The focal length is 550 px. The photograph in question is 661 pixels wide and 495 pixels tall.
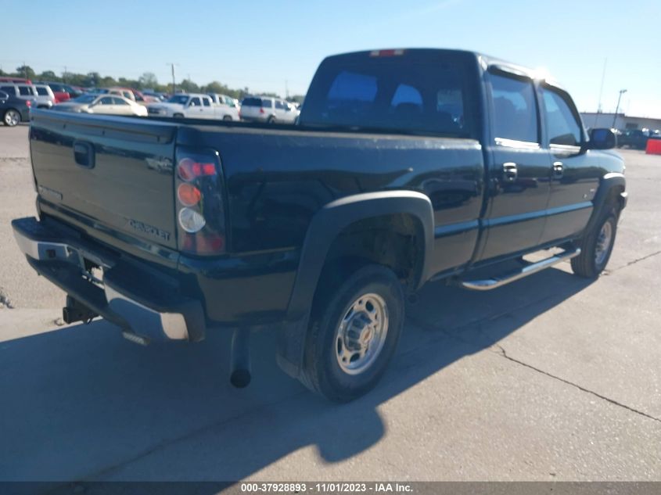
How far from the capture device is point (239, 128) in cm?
285

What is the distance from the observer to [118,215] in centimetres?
278

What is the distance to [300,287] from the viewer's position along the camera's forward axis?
2.70 metres

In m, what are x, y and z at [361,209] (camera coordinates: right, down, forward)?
(0.16, -0.20, 2.85)

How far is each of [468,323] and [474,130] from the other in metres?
1.70

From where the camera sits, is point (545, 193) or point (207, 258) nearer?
point (207, 258)

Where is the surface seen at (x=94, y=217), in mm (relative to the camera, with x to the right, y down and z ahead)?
(-1297, -168, 3000)

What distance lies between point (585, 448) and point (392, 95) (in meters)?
2.87

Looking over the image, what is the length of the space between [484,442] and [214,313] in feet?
5.52

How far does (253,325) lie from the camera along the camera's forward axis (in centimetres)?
268

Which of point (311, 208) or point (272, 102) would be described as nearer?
point (311, 208)

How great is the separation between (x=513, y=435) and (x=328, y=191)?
1.76m

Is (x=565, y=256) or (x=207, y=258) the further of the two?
(x=565, y=256)

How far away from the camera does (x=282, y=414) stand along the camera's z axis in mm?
3178

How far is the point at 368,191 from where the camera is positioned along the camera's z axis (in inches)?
115

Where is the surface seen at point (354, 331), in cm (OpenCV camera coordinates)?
(15, 50, 328)

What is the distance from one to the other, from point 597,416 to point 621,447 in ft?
1.05

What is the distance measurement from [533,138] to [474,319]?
1616 mm

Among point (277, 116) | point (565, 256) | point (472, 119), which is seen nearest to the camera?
point (472, 119)

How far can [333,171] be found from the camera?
8.92 feet

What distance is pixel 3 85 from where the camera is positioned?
920 inches

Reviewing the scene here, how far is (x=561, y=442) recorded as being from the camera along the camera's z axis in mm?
3076

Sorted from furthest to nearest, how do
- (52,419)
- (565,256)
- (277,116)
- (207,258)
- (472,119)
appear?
(277,116) > (565,256) > (472,119) > (52,419) > (207,258)
